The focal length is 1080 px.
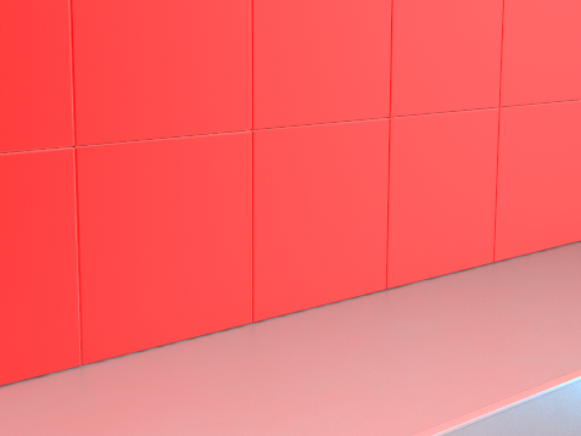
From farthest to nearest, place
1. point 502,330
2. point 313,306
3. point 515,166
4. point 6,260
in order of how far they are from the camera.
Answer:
point 515,166
point 313,306
point 502,330
point 6,260

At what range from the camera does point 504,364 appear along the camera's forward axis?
97.5 inches

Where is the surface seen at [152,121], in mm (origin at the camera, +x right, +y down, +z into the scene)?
(-316, -223, 2497)

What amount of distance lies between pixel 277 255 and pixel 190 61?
57cm

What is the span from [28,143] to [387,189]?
1.13 metres

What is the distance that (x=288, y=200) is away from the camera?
2.81 m

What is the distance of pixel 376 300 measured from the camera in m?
3.02

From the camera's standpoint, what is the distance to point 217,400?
226 centimetres

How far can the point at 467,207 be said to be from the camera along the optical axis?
3.31 m

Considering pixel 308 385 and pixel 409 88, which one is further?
pixel 409 88

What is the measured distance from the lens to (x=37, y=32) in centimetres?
227

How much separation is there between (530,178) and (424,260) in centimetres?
55

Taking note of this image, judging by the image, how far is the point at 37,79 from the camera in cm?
229

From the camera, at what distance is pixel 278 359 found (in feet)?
8.25

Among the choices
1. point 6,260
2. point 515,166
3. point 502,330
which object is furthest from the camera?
point 515,166

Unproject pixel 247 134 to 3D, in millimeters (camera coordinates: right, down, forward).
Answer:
(-105, -208, 2691)

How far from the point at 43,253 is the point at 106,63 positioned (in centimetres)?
44

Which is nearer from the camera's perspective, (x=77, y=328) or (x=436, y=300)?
(x=77, y=328)

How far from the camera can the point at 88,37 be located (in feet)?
7.72

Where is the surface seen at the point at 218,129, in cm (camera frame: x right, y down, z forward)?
(-17, -21, 263)

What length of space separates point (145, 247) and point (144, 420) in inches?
20.1

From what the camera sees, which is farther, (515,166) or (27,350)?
(515,166)

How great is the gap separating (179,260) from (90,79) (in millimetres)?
496
